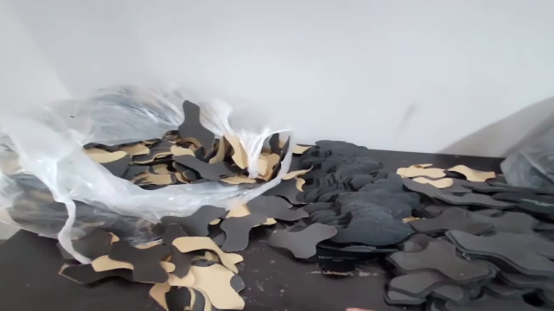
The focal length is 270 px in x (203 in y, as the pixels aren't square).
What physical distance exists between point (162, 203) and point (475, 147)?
2.038 ft

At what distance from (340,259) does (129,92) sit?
429 millimetres

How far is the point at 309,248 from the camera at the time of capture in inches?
12.03

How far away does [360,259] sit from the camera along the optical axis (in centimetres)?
30.6

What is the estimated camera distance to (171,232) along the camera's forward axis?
0.317 metres

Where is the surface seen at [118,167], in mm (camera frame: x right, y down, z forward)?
(-182, 21, 328)

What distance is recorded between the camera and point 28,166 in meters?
0.278

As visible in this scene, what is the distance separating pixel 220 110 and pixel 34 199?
0.274 m

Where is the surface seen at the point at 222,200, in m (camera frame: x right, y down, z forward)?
(-0.079, 0.086, 0.390)

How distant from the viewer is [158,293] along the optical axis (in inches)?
9.73

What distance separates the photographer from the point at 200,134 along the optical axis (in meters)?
0.443

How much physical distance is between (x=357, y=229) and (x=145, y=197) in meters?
0.256

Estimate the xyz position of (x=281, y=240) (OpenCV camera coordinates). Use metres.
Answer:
(0.006, 0.141, 0.322)

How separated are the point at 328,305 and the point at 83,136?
35.7 cm

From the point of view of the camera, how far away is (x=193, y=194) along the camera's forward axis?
360 millimetres

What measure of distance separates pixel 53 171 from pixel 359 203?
345mm

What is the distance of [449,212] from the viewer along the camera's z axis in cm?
34.7

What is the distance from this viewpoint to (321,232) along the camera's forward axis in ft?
1.036
